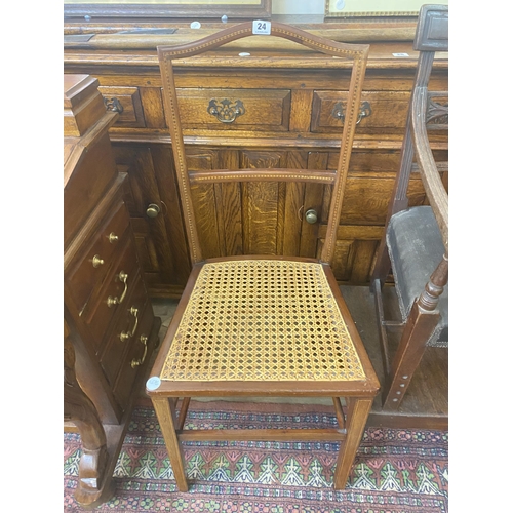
Question: Which is nearest the camera out of the spot at column 246, row 421 and the upholstered seat cushion? Return JSON.
Answer: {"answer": "upholstered seat cushion"}

Question: distance the spot at column 402, row 7 and the upholstered seat cushion at column 417, row 262
(Unit: m) Return JSON.
Answer: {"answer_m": 0.63}

Question: Now find how far the spot at column 279, row 245 is from the spot at column 246, row 421. (Unit: m) Return JSON.
Answer: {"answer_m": 0.48}

Question: Compute the depth of the spot at column 228, row 308 in camera coordinates. (Unit: m) Return JSON.
Answer: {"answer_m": 1.11}

Question: is the spot at column 402, row 7 nearer to camera compared to the spot at column 279, row 245
Return JSON.
Answer: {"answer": true}

